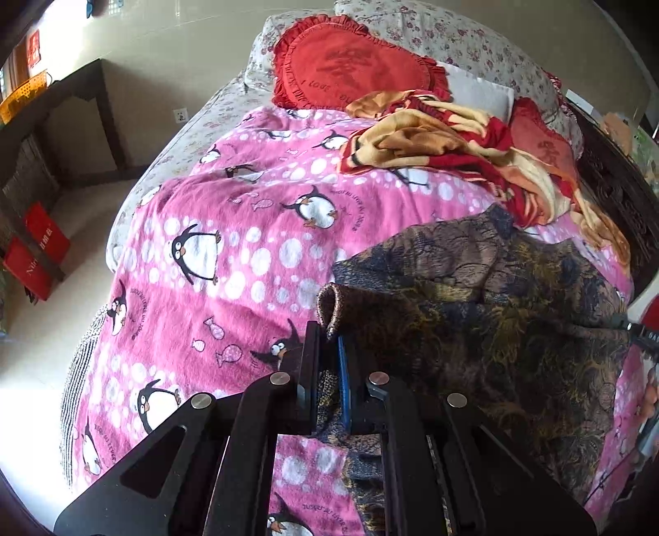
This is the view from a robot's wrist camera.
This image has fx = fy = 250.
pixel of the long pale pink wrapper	Long pale pink wrapper not found.
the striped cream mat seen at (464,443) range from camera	No striped cream mat in view.
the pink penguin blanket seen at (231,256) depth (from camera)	200mm.
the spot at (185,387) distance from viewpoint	143mm.
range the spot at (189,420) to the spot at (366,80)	622mm.
